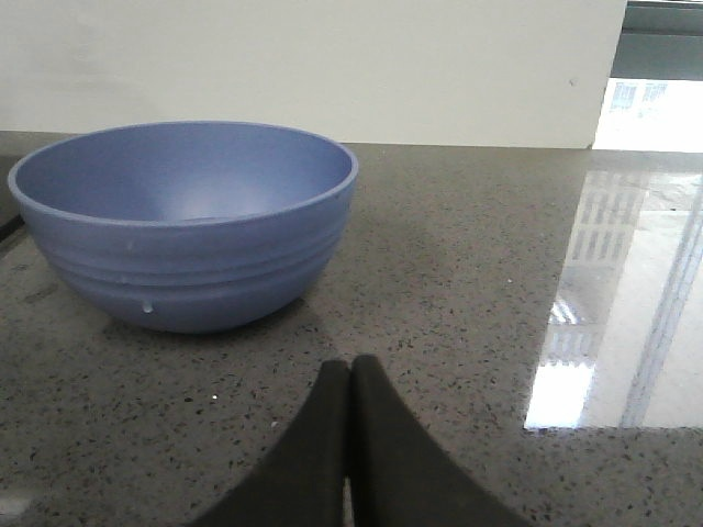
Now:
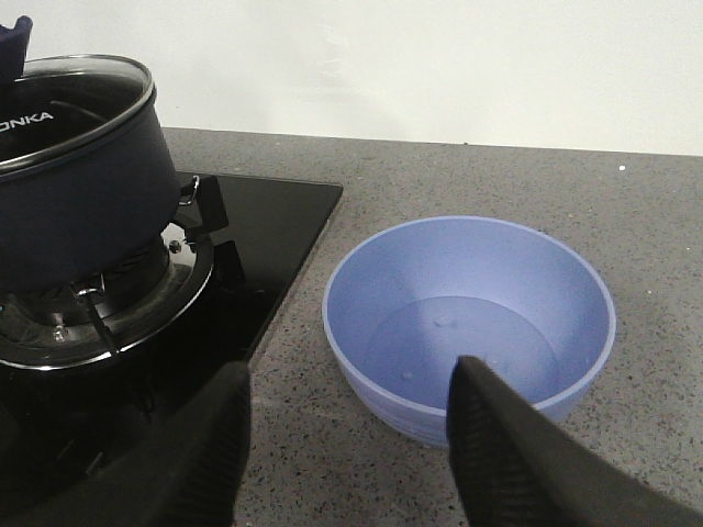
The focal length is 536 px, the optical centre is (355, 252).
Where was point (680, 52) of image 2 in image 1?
[418, 49]
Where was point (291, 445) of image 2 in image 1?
out of view
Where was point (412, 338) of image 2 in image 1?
hidden
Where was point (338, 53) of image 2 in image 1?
[92, 36]
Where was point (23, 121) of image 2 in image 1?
out of view
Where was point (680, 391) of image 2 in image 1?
[438, 279]
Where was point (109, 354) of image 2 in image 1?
out of view
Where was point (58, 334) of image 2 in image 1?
out of view
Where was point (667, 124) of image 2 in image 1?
[417, 119]
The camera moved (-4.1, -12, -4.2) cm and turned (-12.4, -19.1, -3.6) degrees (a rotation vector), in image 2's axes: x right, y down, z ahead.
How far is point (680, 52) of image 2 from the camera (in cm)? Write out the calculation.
Match in image 1: (418, 49)
Lens distortion: small
Without the rotation = (418, 49) rotated by (12.4, 19.1, 3.6) degrees = (657, -121)
Shift in y = -121 - 52 = -173 px
Pixels from centre = -121 - 252 = -373 px
Depth = (focal length * move down - pixels from centre * move ahead) / shift = (536 * (-12) - (-373) * (-4.2)) / (-173) = (-6432 - 1566.6) / (-173) = -7998.6 / (-173) = 46.2 cm
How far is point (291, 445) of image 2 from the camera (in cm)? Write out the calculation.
Match in image 1: out of view, so can't triangulate
Depth ~ 30.5 cm
